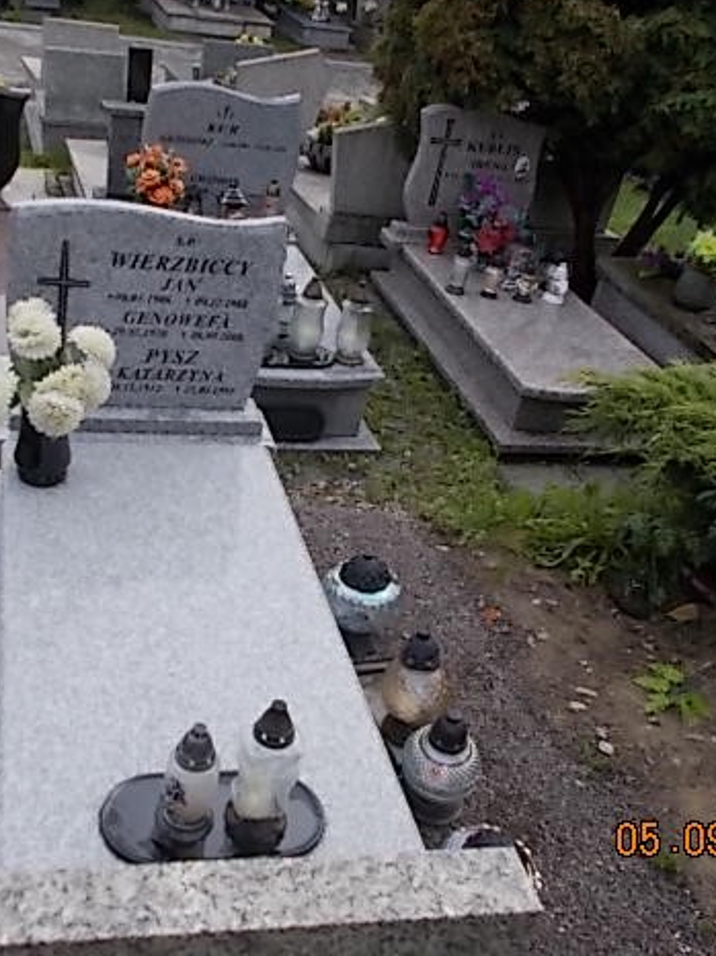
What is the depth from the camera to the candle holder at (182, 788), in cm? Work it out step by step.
Edge pixels: (198, 722), (179, 853)
True span parallel to the image plane ≈ 21.2 cm
Apparent span = √((198 - 179)² + (853 - 722)²) = 132 px
Focal length ≈ 990 px
Depth = focal length × true span / apparent span = 990 × 21.2 / 132 = 159.0 cm
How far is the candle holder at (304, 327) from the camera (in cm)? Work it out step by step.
Edge pixels: (315, 282), (300, 361)
True span parallel to the image plane ≈ 26.5 cm
Apparent span = √((315 - 300)² + (361 - 282)²) = 80 px
Depth = focal length × true span / apparent span = 990 × 26.5 / 80 = 327.9 cm
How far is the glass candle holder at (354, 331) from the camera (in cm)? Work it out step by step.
Edge pixels: (359, 299), (348, 364)
True span parallel to the image plane ≈ 23.7 cm
Apparent span = √((359 - 348)² + (364 - 299)²) = 66 px
Depth = focal length × true span / apparent span = 990 × 23.7 / 66 = 355.5 cm
